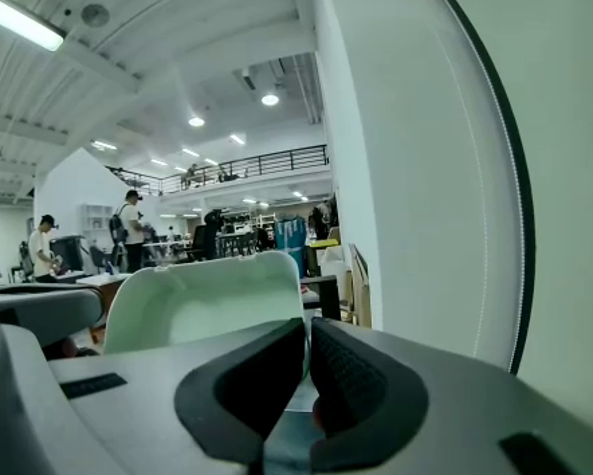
> Would the surface at (290,227) be farther from the viewpoint than the surface at (232,65)? Yes or no?
Yes.
> Distance between the surface at (478,220) and the dish located at (203,301) please
Give it in millimeters.
Around 334 millimeters.
> From the camera, how far is the dish located at (203,301), in millimeters?
Around 153 millimeters.
> Which of the surface at (459,275) and the surface at (232,365) is at the greater distance from the camera?
The surface at (459,275).
